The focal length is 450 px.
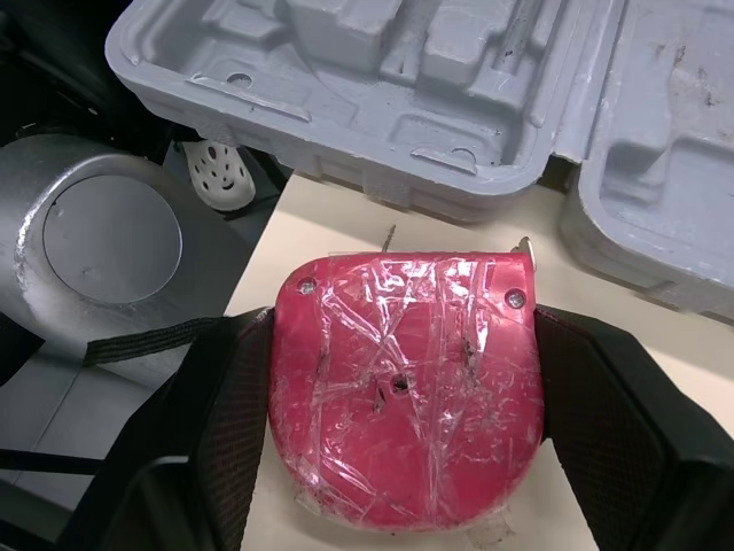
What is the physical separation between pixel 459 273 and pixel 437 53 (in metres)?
0.064

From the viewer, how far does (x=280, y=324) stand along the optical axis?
0.099 meters

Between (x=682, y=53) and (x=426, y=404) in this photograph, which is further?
(x=682, y=53)

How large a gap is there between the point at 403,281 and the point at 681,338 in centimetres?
7.5

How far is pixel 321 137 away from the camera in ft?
0.350

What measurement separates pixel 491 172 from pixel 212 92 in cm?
7.3

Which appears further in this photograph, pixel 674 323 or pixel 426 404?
pixel 674 323

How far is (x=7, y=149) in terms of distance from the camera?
0.180 metres

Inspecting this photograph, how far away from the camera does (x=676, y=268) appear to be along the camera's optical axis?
95 mm

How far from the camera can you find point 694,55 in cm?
13.4

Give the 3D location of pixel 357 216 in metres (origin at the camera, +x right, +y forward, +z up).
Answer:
(-0.003, 0.125, 0.017)

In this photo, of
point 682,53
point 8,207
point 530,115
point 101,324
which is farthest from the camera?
point 101,324

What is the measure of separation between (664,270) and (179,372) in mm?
100

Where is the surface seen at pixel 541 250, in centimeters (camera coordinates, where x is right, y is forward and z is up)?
(4.6, 12.0, 0.7)

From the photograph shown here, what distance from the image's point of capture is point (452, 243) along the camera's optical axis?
0.121 m

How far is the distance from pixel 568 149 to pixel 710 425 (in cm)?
6.9

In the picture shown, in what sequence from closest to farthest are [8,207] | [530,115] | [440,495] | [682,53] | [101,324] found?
[440,495]
[530,115]
[682,53]
[8,207]
[101,324]

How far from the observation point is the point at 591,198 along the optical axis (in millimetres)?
101

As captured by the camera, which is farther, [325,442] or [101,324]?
[101,324]

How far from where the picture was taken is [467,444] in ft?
0.287

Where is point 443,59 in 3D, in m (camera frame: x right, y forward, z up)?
(0.020, 0.121, 0.059)

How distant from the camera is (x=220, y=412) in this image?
6.7 centimetres

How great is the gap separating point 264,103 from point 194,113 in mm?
21
